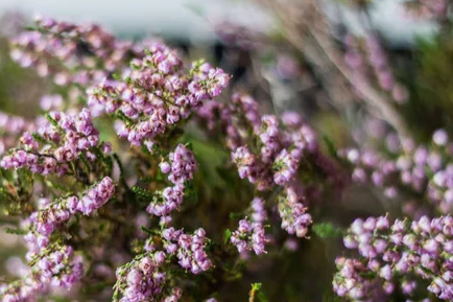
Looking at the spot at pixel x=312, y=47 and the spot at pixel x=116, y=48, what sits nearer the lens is the spot at pixel x=116, y=48.
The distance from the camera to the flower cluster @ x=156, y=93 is 30 centimetres.
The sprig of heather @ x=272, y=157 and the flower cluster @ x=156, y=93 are 5 centimetres apart.
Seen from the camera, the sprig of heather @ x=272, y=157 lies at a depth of 32 centimetres.
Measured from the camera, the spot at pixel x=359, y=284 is 31 centimetres away.
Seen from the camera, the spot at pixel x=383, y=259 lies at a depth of 31 centimetres.
